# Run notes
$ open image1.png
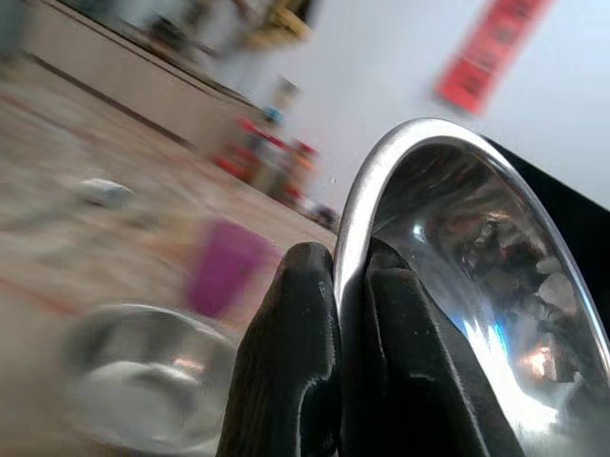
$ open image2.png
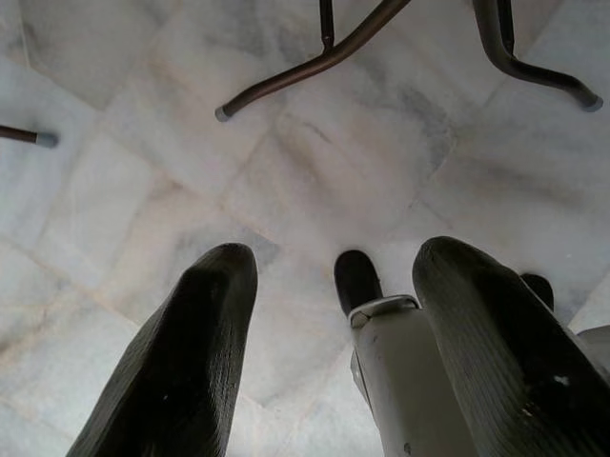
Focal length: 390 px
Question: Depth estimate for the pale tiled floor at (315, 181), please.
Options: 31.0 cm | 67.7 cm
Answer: 67.7 cm

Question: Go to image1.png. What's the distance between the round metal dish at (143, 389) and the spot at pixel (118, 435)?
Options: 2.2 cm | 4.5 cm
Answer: 4.5 cm

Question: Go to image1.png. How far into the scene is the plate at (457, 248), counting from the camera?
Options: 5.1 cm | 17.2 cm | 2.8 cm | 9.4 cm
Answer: 17.2 cm

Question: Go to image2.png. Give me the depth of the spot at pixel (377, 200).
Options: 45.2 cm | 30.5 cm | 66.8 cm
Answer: 66.8 cm

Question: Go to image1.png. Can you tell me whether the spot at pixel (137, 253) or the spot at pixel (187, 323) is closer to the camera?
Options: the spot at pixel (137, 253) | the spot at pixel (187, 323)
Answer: the spot at pixel (187, 323)

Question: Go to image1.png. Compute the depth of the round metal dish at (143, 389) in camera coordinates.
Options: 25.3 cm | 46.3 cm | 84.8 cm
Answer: 25.3 cm

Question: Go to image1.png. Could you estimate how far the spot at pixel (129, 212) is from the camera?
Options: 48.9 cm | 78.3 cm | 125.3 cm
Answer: 48.9 cm

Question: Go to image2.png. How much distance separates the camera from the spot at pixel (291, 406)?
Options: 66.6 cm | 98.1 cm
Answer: 66.6 cm

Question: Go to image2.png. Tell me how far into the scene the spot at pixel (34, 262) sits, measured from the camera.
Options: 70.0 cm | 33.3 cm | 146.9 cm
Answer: 70.0 cm

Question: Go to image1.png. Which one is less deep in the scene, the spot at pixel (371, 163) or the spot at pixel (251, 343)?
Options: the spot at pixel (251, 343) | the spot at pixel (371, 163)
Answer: the spot at pixel (251, 343)

